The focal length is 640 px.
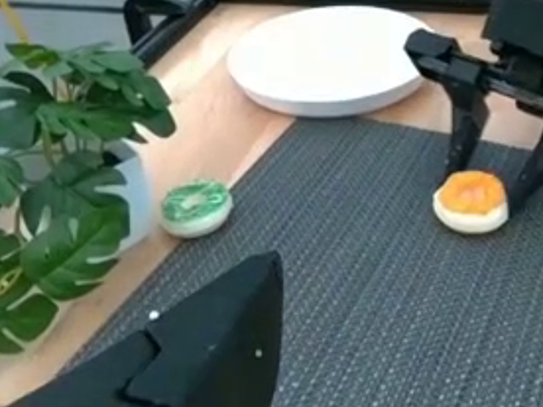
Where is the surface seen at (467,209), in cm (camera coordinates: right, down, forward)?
(12.6, 0.4, 39.9)

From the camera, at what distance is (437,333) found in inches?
13.74

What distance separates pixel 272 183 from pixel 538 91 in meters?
0.20

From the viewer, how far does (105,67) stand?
370 millimetres

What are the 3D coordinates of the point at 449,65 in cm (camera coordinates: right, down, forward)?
(12.1, -9.3, 41.6)

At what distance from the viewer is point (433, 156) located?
47.3 centimetres

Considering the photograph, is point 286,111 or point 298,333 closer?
point 298,333

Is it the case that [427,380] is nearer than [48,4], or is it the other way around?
[427,380]

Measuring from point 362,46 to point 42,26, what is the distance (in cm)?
275.6

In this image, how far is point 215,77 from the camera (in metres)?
0.62

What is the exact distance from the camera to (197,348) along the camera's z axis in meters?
0.07

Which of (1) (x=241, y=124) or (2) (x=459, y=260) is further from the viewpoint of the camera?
(1) (x=241, y=124)

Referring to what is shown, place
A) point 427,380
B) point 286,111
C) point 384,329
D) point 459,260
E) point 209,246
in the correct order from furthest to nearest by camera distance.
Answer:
1. point 286,111
2. point 209,246
3. point 459,260
4. point 384,329
5. point 427,380

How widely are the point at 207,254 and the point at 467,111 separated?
0.649ft

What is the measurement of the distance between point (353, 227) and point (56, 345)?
0.19 meters

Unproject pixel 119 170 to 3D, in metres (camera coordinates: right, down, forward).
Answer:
(-0.086, -0.020, 0.384)

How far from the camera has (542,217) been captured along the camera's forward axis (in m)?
0.40

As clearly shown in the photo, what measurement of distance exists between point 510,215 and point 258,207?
17.3 cm

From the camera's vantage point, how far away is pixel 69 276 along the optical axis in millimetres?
346

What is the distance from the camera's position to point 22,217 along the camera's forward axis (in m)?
0.36

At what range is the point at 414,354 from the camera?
1.121ft

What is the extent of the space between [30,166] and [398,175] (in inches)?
9.48

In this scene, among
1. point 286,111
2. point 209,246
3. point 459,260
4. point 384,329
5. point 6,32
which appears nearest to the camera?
point 384,329
